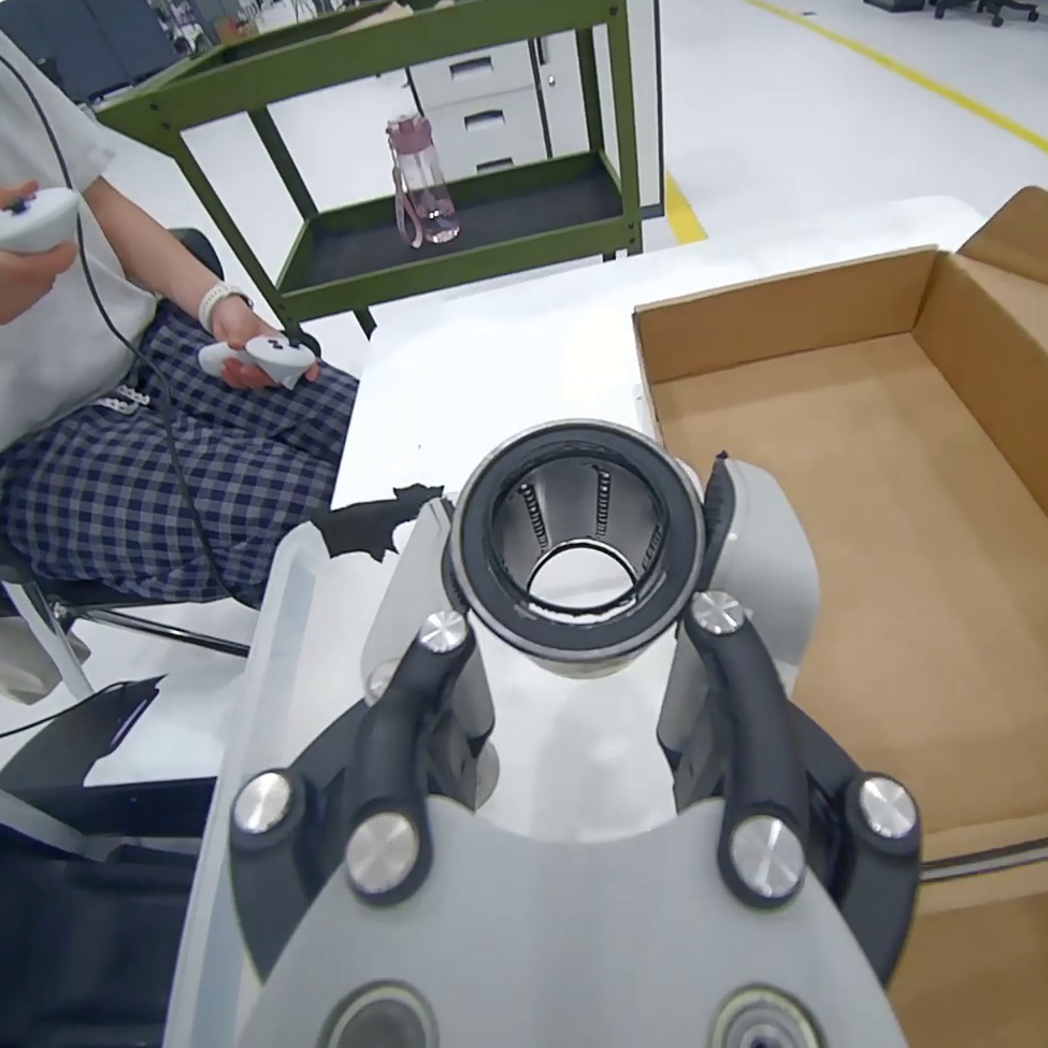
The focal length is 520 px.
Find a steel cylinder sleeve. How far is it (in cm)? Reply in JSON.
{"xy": [603, 617], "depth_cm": 10.3}
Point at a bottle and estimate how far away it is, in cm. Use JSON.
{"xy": [422, 191], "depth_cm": 95.8}
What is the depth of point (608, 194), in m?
0.99
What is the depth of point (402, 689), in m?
0.08
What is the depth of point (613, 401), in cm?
39.8
